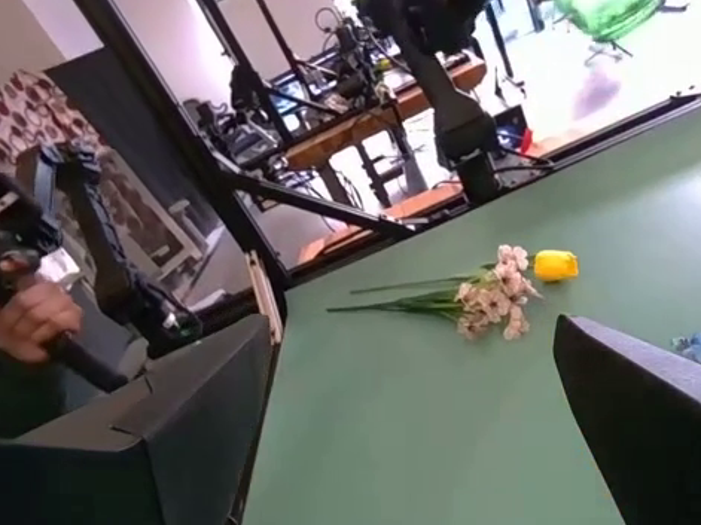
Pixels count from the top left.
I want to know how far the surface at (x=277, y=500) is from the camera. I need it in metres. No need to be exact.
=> 0.47
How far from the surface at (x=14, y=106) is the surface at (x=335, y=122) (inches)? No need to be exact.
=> 104
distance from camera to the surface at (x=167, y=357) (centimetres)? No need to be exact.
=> 86
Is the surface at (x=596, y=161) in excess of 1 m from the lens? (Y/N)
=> N
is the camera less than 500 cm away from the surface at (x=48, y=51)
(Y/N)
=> Y
